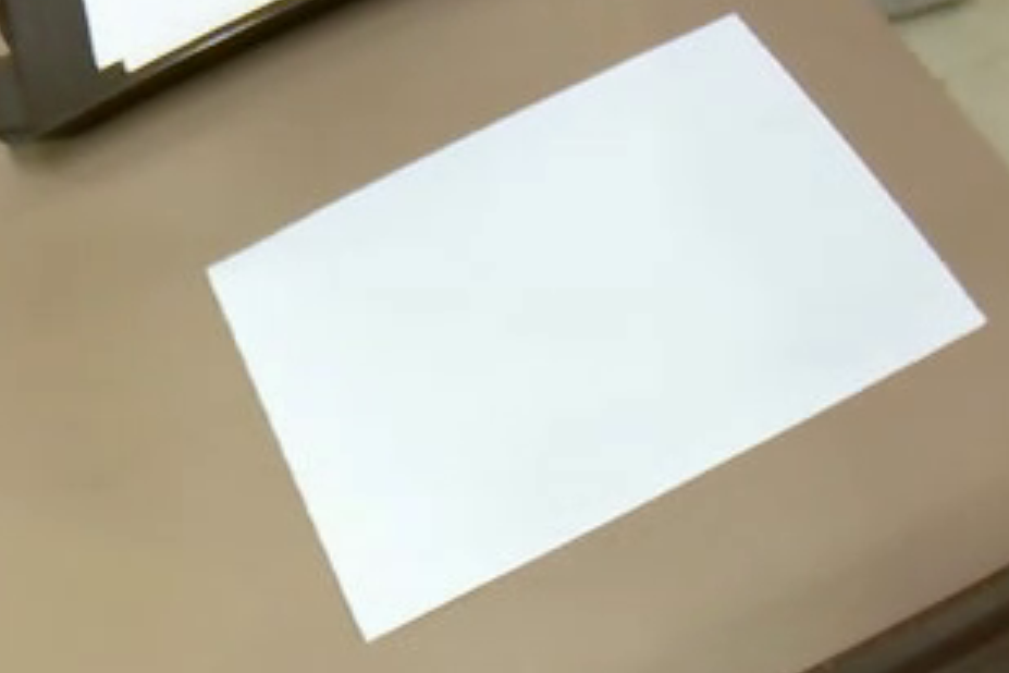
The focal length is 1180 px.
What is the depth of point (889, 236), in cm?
49.2
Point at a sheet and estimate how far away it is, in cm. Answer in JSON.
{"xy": [497, 347], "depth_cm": 50.9}
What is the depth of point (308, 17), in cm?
60.9
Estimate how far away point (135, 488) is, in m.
0.520
